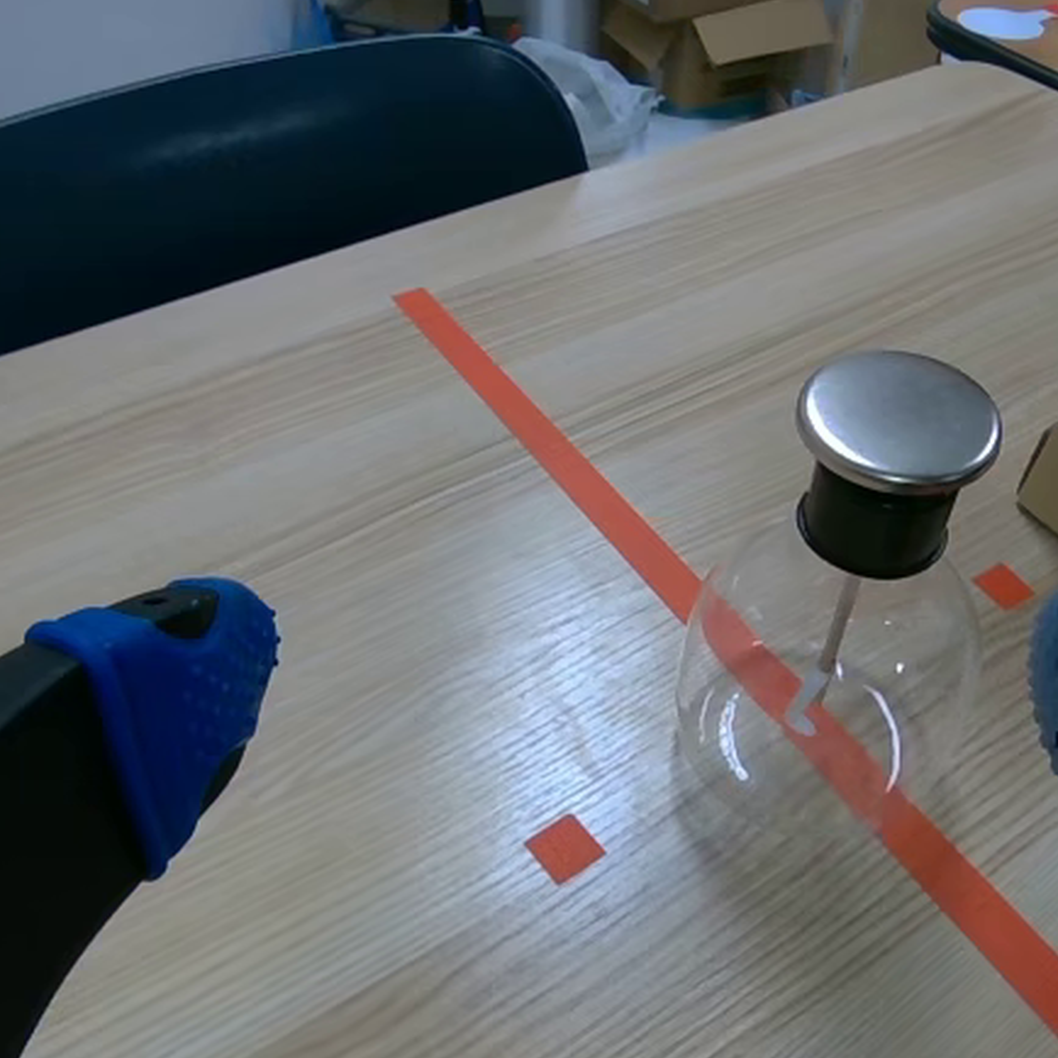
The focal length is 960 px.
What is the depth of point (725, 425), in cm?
45.8
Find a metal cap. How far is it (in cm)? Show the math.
Location: (893, 420)
Edge pixels: (798, 422), (1000, 422)
Apparent span = 1000 - 798 = 202 px
Real span: about 4.9 cm
Depth = focal length * real span / apparent span = 960 * 4.9 / 202 = 23.3 cm
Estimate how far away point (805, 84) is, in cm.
220.6
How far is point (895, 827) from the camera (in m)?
0.329
